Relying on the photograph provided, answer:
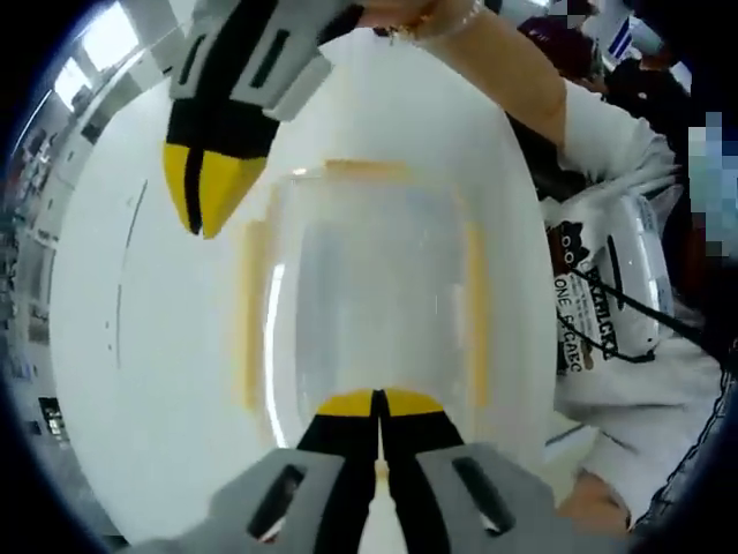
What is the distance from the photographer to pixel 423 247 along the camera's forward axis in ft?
0.766

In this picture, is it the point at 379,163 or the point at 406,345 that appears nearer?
the point at 406,345

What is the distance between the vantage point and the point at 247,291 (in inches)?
8.62

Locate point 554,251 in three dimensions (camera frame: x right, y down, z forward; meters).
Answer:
(0.233, -0.032, 0.253)

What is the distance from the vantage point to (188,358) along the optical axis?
0.200 m

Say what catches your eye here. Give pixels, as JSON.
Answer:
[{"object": "clear storage box", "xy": [369, 287]}, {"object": "white printed sweatshirt", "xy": [627, 402]}, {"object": "white table", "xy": [117, 345]}]

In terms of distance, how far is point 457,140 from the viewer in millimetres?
268

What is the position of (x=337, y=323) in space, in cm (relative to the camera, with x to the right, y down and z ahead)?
(-3.4, 4.3, 21.6)

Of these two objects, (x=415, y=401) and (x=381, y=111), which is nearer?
(x=415, y=401)

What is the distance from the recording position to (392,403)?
88 millimetres

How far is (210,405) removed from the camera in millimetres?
191

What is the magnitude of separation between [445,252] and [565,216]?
0.651 feet

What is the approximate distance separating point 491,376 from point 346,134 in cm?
31.8

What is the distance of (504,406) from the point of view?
7.93 inches

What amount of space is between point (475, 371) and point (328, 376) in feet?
0.461

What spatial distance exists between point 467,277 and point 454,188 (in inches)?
3.99

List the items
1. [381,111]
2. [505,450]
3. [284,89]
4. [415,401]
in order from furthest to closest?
[381,111], [505,450], [415,401], [284,89]

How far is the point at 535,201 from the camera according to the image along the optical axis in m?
0.254
